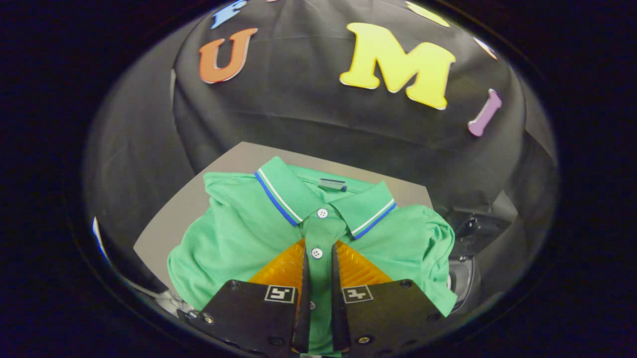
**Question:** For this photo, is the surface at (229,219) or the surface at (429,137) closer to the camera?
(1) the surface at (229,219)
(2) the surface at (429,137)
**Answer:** (1) the surface at (229,219)

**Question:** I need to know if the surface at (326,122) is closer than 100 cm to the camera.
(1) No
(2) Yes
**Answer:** (2) Yes

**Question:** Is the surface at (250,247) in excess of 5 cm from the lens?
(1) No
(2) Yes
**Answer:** (2) Yes

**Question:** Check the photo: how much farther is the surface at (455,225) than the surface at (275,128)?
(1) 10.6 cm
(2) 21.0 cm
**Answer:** (1) 10.6 cm

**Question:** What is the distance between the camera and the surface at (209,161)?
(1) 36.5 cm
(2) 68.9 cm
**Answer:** (2) 68.9 cm

